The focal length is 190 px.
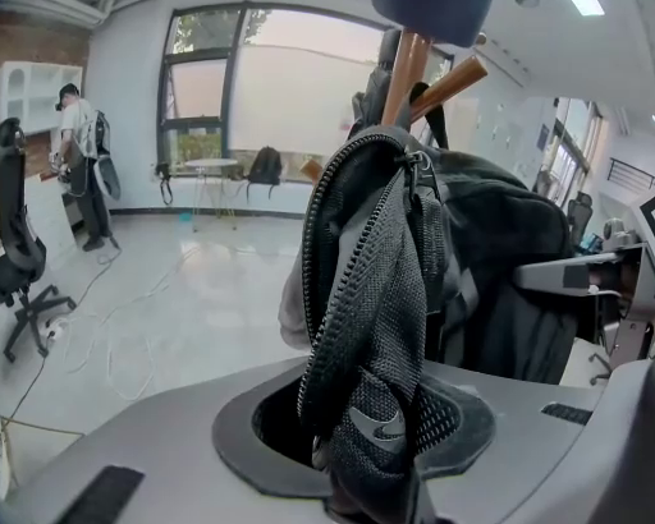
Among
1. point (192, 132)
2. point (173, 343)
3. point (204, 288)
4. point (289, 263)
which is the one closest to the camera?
point (173, 343)

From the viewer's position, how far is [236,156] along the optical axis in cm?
201.4

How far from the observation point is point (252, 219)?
211.6cm

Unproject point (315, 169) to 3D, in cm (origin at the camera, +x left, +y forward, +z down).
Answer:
(1.2, 16.9, -8.5)

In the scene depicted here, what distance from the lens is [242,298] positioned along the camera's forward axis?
1.144 metres

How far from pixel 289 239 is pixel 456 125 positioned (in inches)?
91.07

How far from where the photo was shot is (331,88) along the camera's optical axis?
1757 mm

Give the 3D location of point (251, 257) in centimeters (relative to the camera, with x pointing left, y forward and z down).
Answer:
(61.2, 151.9, -3.6)

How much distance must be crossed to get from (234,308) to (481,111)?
114.38 inches

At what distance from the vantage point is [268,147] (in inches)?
77.23

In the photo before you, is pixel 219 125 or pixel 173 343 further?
pixel 219 125

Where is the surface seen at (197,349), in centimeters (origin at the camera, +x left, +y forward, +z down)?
(63.4, 81.2, 42.0)

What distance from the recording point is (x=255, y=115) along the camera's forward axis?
5.949 ft

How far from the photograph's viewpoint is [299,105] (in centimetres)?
182.4

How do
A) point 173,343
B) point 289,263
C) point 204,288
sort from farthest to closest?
point 289,263 → point 204,288 → point 173,343

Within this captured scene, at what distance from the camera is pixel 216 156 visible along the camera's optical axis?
78.01 inches

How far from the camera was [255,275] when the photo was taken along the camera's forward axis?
1345mm

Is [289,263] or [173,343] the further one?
[289,263]

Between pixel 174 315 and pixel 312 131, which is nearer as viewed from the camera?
pixel 174 315

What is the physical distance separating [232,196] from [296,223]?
2.568 feet

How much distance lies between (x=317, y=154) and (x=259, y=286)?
1734mm

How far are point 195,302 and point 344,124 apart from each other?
74.93 inches

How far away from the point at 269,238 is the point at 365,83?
6.846 ft
